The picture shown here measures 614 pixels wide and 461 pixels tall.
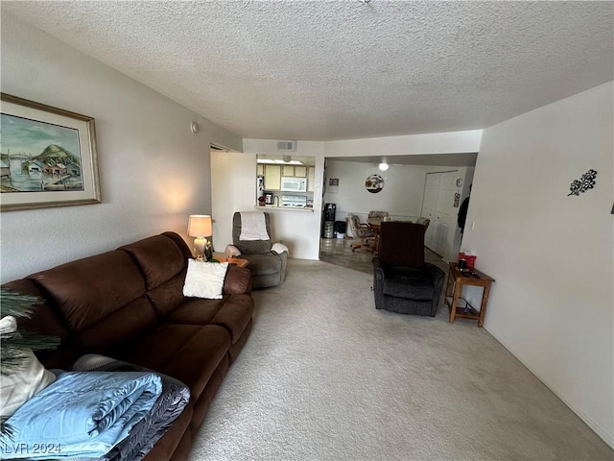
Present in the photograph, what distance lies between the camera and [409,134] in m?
3.65

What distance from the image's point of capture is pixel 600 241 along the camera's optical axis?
166 cm

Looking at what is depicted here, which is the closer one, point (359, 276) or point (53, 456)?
point (53, 456)

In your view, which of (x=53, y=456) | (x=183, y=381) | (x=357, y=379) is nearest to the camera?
(x=53, y=456)

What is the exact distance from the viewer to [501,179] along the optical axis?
268cm

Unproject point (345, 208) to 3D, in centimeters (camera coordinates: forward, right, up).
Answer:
(732, 121, 67)

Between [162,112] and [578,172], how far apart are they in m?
3.73

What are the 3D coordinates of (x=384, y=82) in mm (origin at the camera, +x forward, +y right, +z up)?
(1881, 616, 1182)

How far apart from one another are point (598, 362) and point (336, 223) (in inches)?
226

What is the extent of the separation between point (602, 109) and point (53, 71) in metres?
3.75

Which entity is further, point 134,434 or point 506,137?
point 506,137

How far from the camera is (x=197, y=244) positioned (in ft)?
9.09

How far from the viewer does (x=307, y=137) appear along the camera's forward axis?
14.1 feet

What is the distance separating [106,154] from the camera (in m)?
1.87

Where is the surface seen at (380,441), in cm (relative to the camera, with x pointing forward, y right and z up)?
(145, 45, -130)

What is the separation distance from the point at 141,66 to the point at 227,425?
264cm

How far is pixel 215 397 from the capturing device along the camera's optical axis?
1687 millimetres

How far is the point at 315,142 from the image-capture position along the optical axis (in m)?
4.58

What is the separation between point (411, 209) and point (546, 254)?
16.9 feet

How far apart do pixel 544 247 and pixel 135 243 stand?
3.55 metres

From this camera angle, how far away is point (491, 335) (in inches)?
103

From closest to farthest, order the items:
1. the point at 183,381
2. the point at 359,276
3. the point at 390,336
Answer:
the point at 183,381
the point at 390,336
the point at 359,276

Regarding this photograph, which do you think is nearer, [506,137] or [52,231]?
[52,231]
